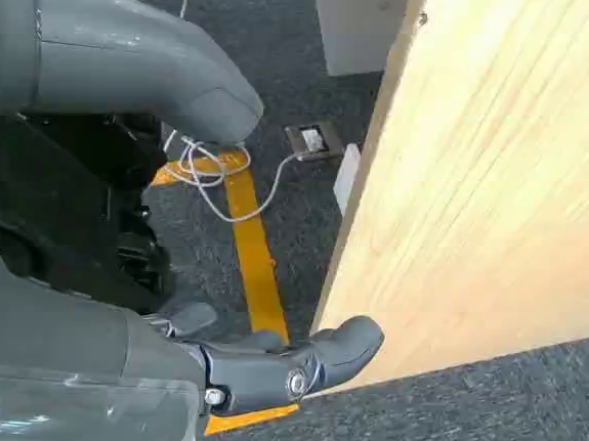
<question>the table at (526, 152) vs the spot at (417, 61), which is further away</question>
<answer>the table at (526, 152)</answer>
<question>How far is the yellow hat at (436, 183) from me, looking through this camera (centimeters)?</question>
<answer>can't see any yellow hat</answer>
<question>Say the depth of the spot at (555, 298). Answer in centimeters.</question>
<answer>60.3 cm</answer>
